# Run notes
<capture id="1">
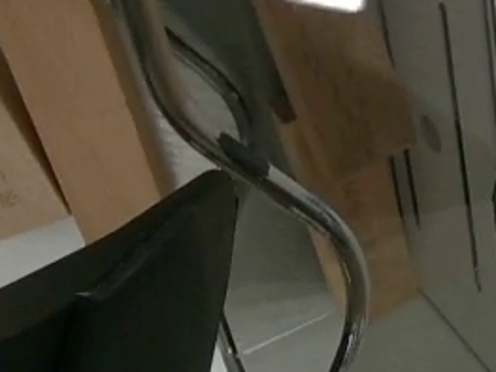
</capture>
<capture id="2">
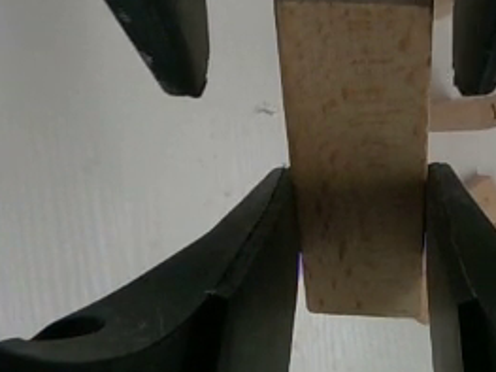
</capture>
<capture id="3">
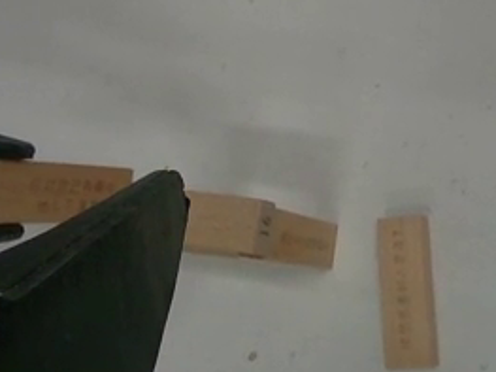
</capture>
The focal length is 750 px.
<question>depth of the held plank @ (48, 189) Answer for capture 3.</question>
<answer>12.6 inches</answer>
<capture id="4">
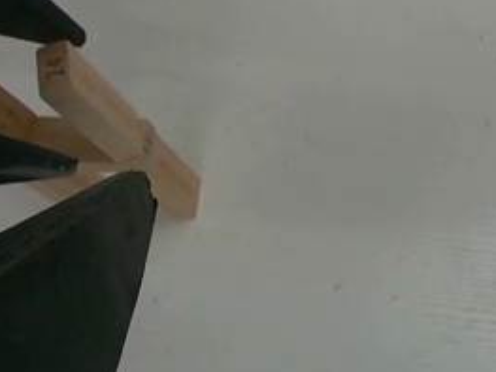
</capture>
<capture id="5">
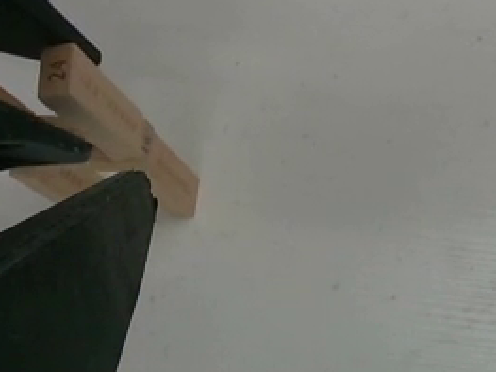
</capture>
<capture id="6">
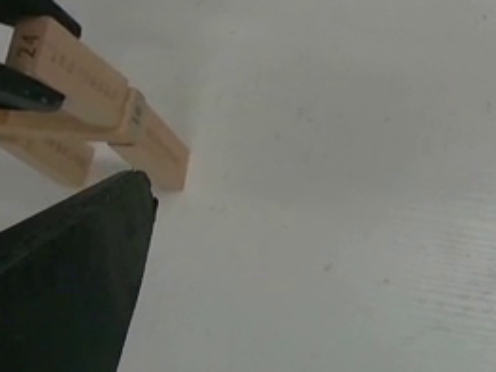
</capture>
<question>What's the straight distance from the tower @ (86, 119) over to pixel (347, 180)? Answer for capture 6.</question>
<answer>5.8 inches</answer>
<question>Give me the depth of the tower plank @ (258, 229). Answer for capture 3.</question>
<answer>13.5 inches</answer>
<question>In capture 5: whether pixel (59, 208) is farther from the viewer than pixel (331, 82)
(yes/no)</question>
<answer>No</answer>
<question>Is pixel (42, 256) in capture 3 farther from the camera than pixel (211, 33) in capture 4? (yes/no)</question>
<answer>No</answer>
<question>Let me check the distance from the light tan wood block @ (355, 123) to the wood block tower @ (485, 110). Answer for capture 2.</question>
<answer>8.4 inches</answer>
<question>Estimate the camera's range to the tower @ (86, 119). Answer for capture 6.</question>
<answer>14.0 inches</answer>
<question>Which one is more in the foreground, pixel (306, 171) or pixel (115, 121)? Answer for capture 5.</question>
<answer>Pixel (115, 121)</answer>
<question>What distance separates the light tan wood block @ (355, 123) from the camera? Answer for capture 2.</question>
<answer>5.0 inches</answer>
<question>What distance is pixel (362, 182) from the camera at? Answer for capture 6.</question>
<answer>16.5 inches</answer>
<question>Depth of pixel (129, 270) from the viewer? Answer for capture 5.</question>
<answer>5.7 inches</answer>
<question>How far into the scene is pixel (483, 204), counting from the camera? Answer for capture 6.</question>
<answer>15.7 inches</answer>
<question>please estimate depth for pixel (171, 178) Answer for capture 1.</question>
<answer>8.9 inches</answer>
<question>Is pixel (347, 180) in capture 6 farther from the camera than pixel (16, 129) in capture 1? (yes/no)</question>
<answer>Yes</answer>
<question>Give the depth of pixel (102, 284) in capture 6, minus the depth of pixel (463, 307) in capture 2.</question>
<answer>2.1 inches</answer>
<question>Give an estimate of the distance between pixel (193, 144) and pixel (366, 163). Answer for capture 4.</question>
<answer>4.3 inches</answer>
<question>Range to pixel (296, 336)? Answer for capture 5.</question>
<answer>16.5 inches</answer>
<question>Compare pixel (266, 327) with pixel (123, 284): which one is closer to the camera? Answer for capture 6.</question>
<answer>Pixel (123, 284)</answer>
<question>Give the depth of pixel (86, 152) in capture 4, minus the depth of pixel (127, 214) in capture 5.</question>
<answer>9.7 inches</answer>
